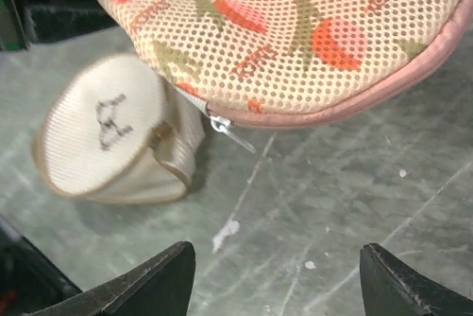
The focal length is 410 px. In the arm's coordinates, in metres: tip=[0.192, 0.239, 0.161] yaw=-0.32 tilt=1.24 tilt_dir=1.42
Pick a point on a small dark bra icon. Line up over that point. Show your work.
Small dark bra icon: at (110, 131)
Spot straight below the gripper: (385, 293)
Gap right in the image ≈ -0.249 m
Gap up in the image ≈ 0.162 m
Image right, in the arm's axes = (cos(yaw), sin(yaw)) = (cos(-0.32), sin(-0.32)) = (0.949, -0.315)
Image up, in the arm's axes = (-sin(yaw), cos(yaw)) = (0.315, 0.949)
Move = gap right × image right + gap up × image up = -0.249 × (0.949, -0.315) + 0.162 × (0.315, 0.949) = (-0.185, 0.232) m
Target = tip + move = (0.192, 0.239) + (-0.185, 0.232) = (0.007, 0.471) m
Length of the move = √((-0.185)² + 0.232²) = 0.297 m
Lined up before the move (within 0.02 m)? 0.297 ≥ 0.02, so no
